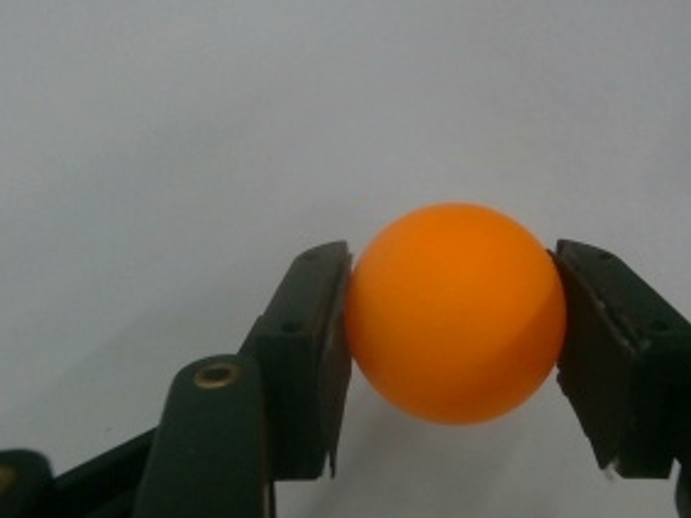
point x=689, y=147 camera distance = 20.9 centimetres
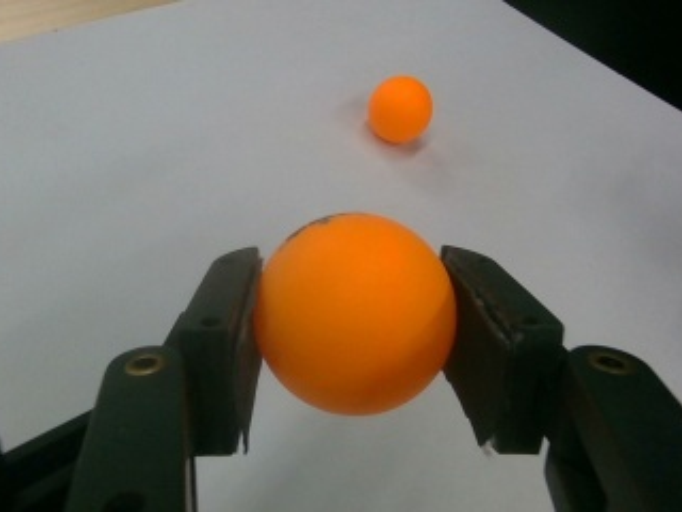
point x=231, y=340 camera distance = 7.0 centimetres
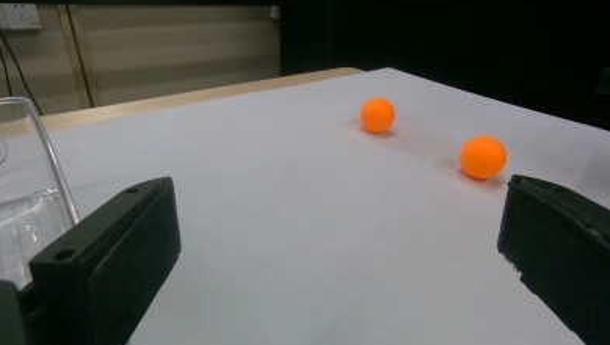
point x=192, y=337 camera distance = 16.9 centimetres
